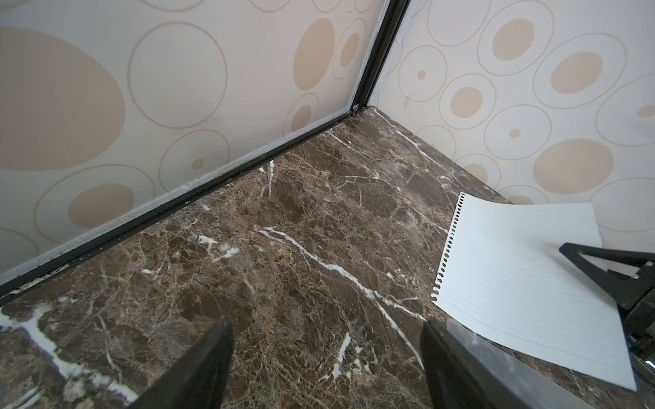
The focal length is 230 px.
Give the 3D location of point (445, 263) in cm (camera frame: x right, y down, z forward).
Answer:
(17.1, 8.0, 32.6)

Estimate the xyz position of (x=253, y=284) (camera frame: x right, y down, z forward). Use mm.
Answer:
(-72, 77, 234)

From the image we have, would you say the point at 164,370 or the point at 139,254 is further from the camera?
the point at 139,254

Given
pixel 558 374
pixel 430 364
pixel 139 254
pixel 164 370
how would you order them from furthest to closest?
pixel 558 374 → pixel 139 254 → pixel 164 370 → pixel 430 364

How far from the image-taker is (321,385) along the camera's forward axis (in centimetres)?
20.0

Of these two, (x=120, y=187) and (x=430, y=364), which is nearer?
(x=430, y=364)

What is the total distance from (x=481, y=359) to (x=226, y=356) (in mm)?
293

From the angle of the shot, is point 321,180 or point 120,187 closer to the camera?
point 120,187

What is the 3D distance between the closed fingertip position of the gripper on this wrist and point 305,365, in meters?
0.14

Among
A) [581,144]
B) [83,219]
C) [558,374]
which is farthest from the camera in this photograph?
[581,144]

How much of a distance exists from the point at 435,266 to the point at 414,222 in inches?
2.74

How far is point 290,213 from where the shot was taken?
0.987 feet

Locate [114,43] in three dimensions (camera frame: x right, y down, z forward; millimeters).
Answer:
(-169, -121, 183)

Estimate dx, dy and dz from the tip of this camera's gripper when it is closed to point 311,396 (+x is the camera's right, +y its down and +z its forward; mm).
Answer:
(-11, 102, 99)

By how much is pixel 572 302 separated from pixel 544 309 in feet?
0.10

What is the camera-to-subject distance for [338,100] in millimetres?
545

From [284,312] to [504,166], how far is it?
21.15 inches

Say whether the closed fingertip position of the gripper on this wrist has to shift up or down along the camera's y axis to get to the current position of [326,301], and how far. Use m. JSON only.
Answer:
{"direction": "down", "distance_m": 0.047}

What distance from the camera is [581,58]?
369 millimetres

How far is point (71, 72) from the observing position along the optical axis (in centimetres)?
17.4

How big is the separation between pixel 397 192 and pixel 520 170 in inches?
12.10

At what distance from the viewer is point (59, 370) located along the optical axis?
162mm

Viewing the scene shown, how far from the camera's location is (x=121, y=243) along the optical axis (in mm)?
222

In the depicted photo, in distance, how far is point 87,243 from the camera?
0.26 m

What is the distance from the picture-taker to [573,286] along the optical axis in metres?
0.30

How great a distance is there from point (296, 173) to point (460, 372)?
1.002 feet

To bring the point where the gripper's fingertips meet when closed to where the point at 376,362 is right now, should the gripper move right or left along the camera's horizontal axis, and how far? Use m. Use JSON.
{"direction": "right", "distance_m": 0.050}
